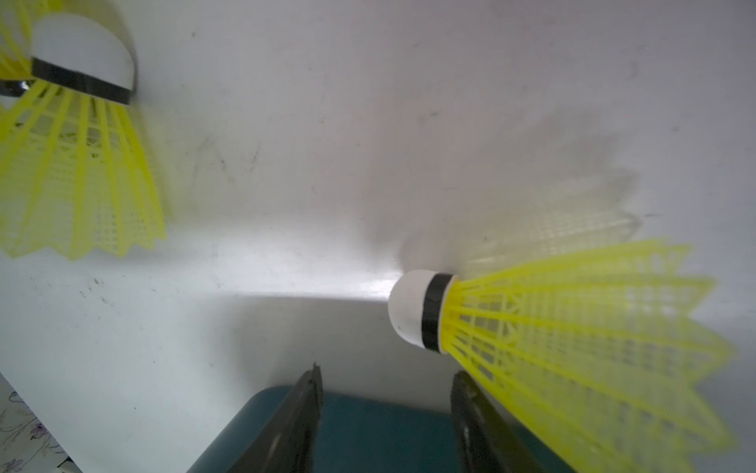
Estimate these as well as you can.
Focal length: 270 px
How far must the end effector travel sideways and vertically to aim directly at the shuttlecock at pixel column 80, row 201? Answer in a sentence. You'd go 11.1 cm to the left and 5.5 cm up.
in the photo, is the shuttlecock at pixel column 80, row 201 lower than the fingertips No.
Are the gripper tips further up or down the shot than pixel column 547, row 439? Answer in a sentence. In the shot, the gripper tips appear further up.
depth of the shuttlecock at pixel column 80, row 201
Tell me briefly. Looks like 9.7 cm.
